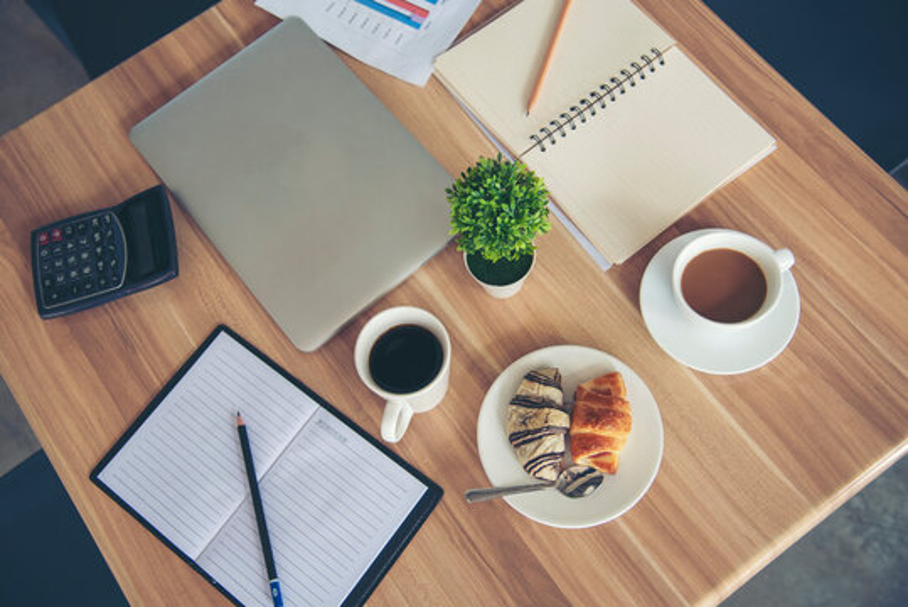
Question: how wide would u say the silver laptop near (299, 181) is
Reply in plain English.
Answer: The silver laptop near (299, 181) measures 29.9 centimetres across.

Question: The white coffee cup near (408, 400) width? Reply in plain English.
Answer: For the white coffee cup near (408, 400), the width is 9.0 centimetres.

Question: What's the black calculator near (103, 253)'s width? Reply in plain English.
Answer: The breadth of the black calculator near (103, 253) is about 9.7 centimetres.

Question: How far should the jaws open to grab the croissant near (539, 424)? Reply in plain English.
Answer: The croissant near (539, 424) has a width of 5.8 centimetres.

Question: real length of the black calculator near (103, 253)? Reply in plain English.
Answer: At its longest, the black calculator near (103, 253) measures roughly 16.1 centimetres.

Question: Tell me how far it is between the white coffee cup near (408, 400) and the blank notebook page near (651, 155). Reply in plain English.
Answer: Taking depth into account, the white coffee cup near (408, 400) and the blank notebook page near (651, 155) are 36.6 centimetres apart.

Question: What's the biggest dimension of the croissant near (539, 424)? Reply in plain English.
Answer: Tip to tip, the croissant near (539, 424) measures about 10.1 centimetres.

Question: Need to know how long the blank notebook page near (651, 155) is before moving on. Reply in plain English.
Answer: The actual length of the blank notebook page near (651, 155) is close to 21.3 centimetres.

